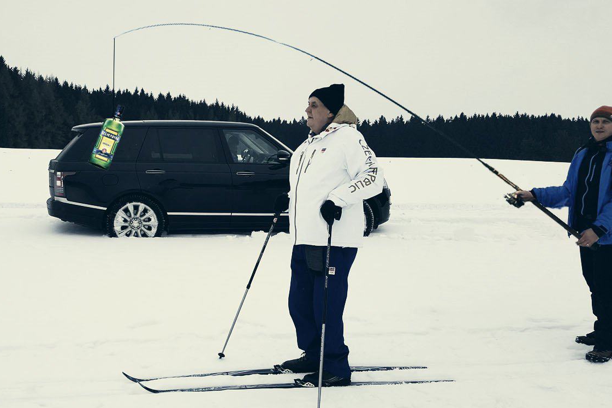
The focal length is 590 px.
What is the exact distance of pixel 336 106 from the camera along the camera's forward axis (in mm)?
3860

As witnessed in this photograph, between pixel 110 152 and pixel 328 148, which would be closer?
pixel 328 148

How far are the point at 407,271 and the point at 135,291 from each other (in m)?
3.16

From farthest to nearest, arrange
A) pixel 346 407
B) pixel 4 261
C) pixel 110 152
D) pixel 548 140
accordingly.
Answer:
pixel 548 140 → pixel 110 152 → pixel 4 261 → pixel 346 407

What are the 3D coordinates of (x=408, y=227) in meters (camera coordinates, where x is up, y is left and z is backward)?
(-0.43, -1.88, -10.84)

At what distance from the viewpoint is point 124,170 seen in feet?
28.9

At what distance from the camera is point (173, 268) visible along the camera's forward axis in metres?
6.94

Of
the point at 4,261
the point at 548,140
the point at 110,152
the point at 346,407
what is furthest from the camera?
the point at 548,140

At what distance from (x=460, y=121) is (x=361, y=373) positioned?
7777 centimetres

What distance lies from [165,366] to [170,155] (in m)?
5.50

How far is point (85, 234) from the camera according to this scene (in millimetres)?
9464

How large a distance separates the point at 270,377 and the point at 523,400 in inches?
62.5

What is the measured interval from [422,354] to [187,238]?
5.60m

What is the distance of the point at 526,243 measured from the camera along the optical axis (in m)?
9.36

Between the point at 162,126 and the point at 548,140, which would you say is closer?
the point at 162,126

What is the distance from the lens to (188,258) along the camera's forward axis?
7574mm

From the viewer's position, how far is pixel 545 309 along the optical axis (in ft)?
18.4

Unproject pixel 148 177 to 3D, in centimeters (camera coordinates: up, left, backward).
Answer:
(40, 236, -882)

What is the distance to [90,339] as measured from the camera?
449 centimetres

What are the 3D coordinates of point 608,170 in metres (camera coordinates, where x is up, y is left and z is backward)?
(0.24, -2.14, -4.19)

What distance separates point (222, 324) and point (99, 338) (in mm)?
981

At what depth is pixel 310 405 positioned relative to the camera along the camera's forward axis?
3.49 metres

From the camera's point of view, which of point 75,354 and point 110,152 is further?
point 110,152
